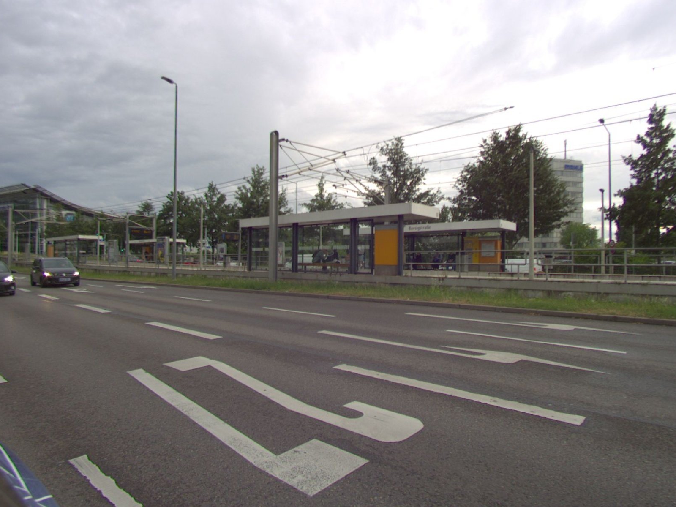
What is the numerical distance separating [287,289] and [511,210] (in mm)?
24250

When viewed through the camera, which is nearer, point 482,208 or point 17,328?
point 17,328

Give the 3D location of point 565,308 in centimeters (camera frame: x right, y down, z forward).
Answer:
(546, 128, 1004)

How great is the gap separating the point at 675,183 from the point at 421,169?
2073cm

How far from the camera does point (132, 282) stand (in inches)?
1031

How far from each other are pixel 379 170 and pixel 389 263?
29948 mm

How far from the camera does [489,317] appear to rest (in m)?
9.70

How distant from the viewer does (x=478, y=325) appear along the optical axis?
28.7 feet

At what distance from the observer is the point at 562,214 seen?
3434 centimetres

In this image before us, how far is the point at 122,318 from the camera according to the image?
10677mm

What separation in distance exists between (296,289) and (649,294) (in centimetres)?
1145

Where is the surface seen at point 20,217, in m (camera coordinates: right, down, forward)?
(-39.61, -4.37, 53.15)

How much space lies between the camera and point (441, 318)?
9.66 meters

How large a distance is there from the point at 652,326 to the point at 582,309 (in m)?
1.66

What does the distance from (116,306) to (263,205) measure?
47.2m

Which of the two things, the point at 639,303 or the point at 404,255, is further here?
the point at 404,255

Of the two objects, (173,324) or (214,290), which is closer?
(173,324)

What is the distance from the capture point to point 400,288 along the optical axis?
1484 cm

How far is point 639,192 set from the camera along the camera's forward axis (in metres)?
29.4

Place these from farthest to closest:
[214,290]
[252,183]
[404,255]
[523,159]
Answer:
[252,183]
[523,159]
[214,290]
[404,255]

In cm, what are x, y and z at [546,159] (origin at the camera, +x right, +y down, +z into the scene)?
(1732, -760, 3483)

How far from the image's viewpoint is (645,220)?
104 feet

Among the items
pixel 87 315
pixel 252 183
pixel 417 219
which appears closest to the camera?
pixel 87 315
